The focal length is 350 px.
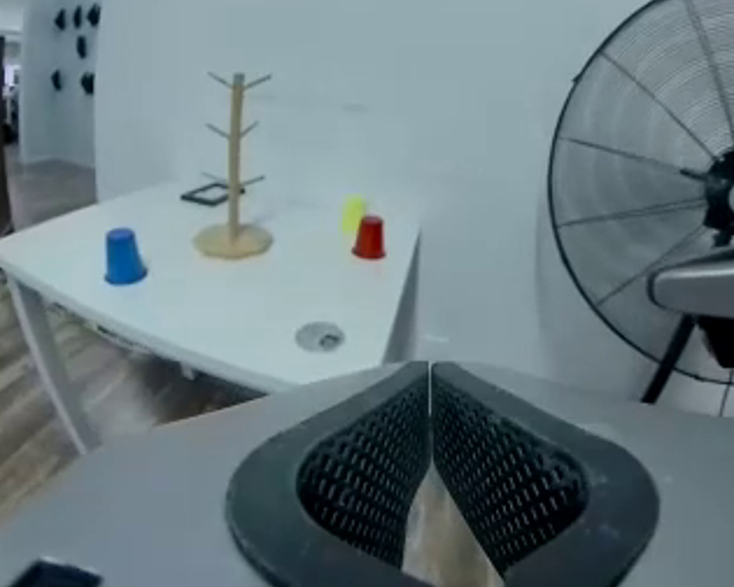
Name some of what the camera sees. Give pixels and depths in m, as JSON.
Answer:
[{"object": "mug tree", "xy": [234, 168], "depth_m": 0.647}]

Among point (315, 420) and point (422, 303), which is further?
point (422, 303)

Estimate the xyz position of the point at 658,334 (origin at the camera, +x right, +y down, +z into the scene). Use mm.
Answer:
(641, 131, 659)

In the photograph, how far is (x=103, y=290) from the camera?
1.719 ft

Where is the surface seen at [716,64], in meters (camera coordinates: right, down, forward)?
(0.611, -0.360, 0.344)

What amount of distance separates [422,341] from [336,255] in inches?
19.52

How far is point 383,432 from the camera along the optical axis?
9.6cm

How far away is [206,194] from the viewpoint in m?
0.933

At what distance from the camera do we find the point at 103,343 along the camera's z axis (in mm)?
1493

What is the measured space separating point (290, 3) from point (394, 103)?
1.318ft

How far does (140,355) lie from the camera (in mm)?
1480

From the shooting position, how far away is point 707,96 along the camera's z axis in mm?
386

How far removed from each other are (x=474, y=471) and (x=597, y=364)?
1.168 m

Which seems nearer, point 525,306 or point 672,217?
point 672,217

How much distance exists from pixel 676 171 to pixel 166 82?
1.368 meters

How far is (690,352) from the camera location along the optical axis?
0.631 metres

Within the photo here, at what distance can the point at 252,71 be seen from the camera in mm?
832

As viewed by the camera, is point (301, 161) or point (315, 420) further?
point (301, 161)
